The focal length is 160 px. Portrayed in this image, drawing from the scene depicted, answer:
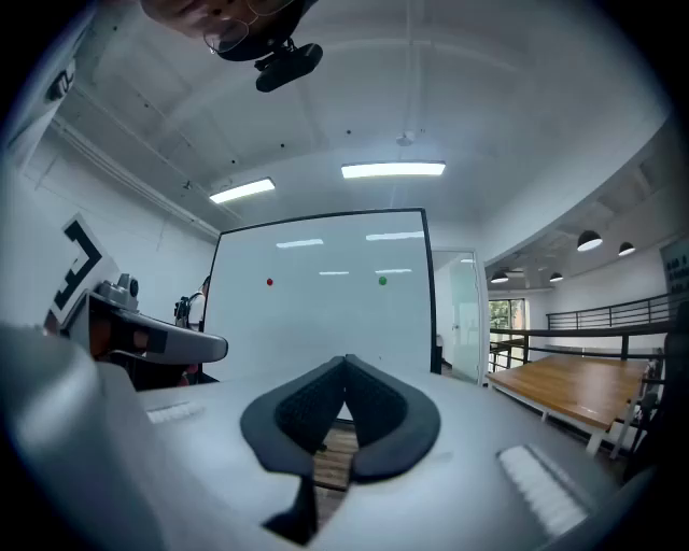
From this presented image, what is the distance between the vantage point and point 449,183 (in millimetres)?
2374

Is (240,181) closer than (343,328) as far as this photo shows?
No

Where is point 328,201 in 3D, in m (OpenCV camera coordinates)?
(-0.305, -1.415, 3.023)

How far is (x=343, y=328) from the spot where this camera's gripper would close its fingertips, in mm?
511

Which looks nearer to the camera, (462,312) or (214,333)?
(214,333)

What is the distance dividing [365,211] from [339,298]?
401 mm

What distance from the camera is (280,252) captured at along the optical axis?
0.74 metres

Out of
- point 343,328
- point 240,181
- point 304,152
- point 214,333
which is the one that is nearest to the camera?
point 343,328

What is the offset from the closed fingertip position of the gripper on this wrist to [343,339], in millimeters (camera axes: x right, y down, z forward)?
(5, 193, 477)

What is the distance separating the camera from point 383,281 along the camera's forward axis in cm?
60.6

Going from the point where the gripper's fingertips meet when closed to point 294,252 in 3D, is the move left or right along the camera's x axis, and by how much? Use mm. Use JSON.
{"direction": "left", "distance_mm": 221}

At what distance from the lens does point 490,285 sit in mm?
2991

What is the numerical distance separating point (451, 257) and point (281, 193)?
356.5cm

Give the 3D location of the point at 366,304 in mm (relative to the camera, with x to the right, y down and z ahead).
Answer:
(83, 113, 599)

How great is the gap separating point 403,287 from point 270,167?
296.1cm

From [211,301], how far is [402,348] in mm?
988

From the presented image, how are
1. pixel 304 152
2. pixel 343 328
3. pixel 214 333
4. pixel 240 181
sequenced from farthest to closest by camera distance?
pixel 240 181 → pixel 304 152 → pixel 214 333 → pixel 343 328

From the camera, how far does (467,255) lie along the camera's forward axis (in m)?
2.68

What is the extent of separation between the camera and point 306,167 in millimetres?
2374

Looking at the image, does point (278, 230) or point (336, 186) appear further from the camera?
point (336, 186)

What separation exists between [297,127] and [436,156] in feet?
6.89

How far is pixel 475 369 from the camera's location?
2.23 meters

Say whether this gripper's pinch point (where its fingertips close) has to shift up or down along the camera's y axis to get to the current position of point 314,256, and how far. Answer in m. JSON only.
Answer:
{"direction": "up", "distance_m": 0.128}

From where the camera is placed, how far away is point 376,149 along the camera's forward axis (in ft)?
6.72

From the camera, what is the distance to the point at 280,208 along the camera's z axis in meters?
3.17

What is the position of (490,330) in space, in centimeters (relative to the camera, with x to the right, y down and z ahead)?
(261.2, 102.2, 224.8)

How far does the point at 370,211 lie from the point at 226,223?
4033 mm
